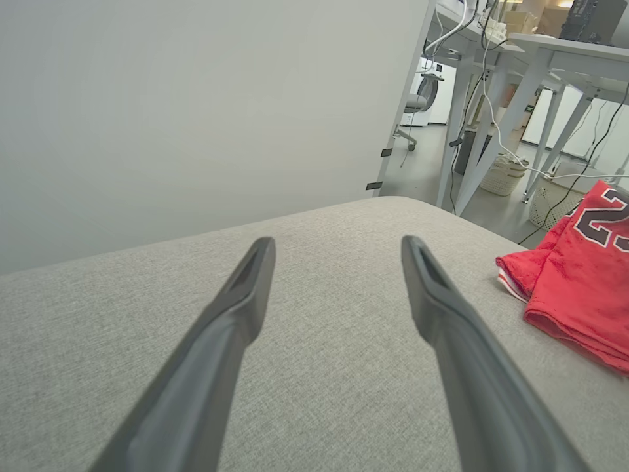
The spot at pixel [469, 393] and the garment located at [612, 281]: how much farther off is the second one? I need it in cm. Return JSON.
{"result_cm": 26.3}
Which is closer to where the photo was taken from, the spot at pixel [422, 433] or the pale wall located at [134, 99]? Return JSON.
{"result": "spot at pixel [422, 433]"}
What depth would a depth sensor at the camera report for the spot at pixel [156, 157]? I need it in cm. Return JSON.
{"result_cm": 48.7}
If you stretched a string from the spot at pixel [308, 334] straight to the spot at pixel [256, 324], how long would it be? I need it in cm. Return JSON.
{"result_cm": 16.8}
